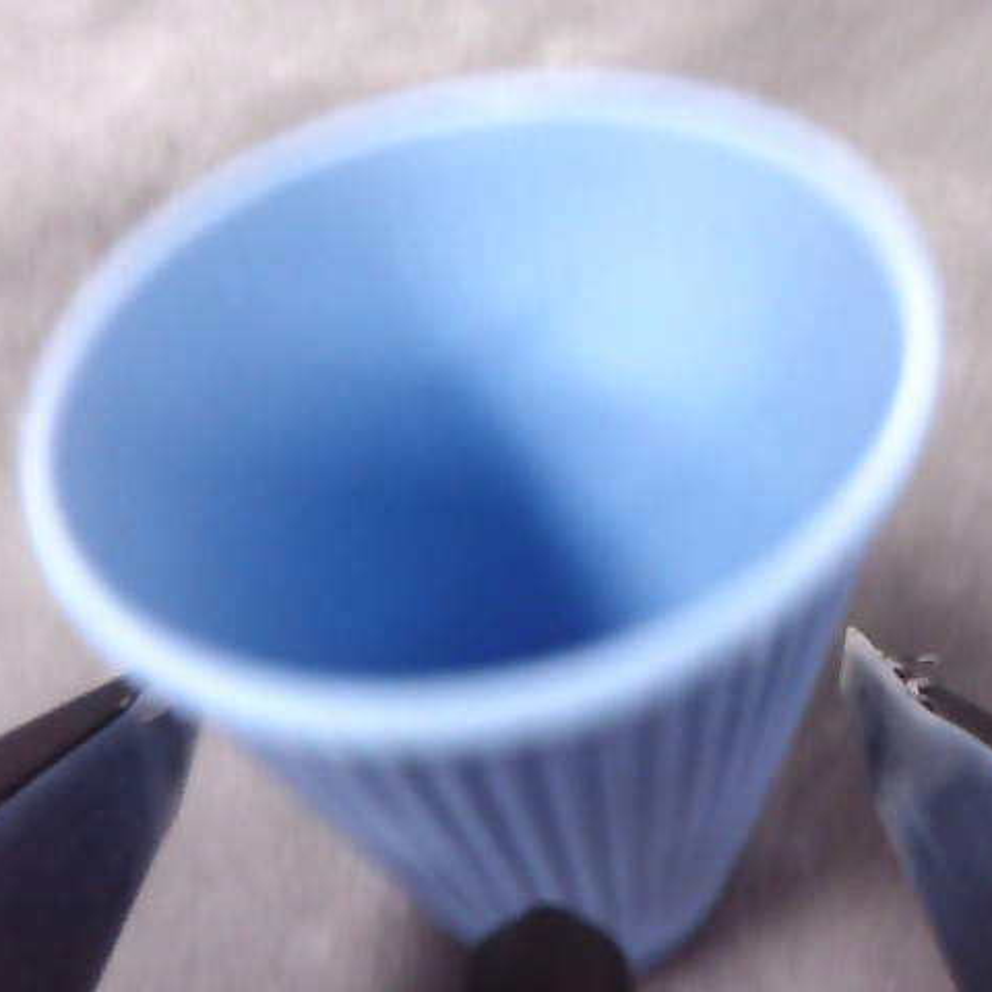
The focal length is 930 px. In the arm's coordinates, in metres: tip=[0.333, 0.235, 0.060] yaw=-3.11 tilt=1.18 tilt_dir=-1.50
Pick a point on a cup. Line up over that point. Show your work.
Cup: at (497, 559)
Going straight down, the gripper lands at: (549, 821)
Error right in the picture ≈ -0.006 m
Error up in the picture ≈ 0.025 m
Picture right, in the arm's axes = (cos(yaw), sin(yaw)) = (cos(-3.11), sin(-3.11)) = (-1.000, -0.032)
Picture up, in the arm's axes = (-sin(yaw), cos(yaw)) = (0.032, -1.000)
Move = error right × picture right + error up × picture up = -0.006 × (-1.000, -0.032) + 0.025 × (0.032, -1.000) = (0.007, -0.025) m
Target = tip + move = (0.333, 0.235) + (0.007, -0.025) = (0.340, 0.210) m
Distance to move = √(0.007² + (-0.025)²) = 0.026 m
Lined up before moving (within 0.02 m)? 0.026 ≥ 0.02, so no
